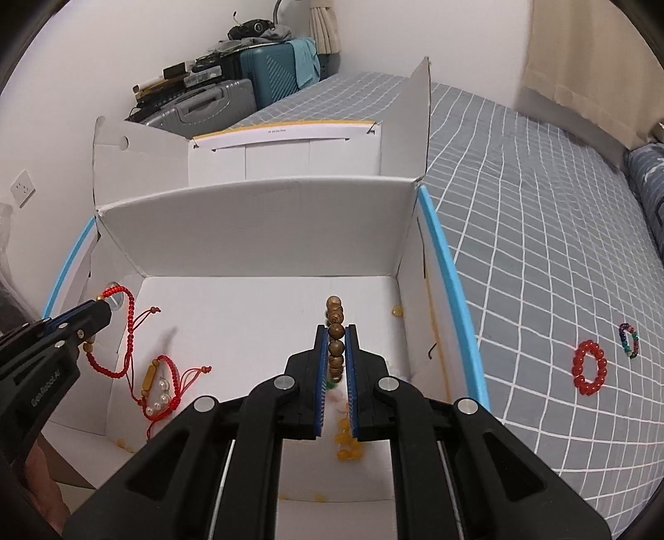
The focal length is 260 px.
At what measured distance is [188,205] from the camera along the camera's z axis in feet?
0.628

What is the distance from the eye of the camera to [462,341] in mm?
110

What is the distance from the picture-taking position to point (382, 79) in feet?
2.763

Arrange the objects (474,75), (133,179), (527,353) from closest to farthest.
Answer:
1. (527,353)
2. (133,179)
3. (474,75)

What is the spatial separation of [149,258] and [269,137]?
264 mm

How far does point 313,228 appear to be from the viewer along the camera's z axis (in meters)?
0.217

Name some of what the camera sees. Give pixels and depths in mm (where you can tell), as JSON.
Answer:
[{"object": "open white box", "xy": [257, 224], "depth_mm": 213}, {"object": "red bead bracelet", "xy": [589, 368]}, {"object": "wooden bead bracelet", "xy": [335, 332]}, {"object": "grey checked bed", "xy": [540, 233], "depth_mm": 336}]

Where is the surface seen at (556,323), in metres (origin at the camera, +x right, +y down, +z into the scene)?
(0.267, 0.065, 0.224)

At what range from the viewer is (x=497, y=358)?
0.681 feet

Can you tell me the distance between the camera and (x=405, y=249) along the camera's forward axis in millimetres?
226

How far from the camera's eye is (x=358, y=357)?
9.2cm

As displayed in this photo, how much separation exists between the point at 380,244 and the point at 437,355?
0.120 meters

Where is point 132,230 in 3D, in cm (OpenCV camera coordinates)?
(-22.3, -4.3, 20.6)

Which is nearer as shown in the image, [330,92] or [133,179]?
[133,179]

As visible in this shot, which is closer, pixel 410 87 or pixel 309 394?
pixel 309 394

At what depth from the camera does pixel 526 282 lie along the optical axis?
0.268m

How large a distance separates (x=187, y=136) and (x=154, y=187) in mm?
448

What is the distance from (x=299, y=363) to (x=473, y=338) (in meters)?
0.082
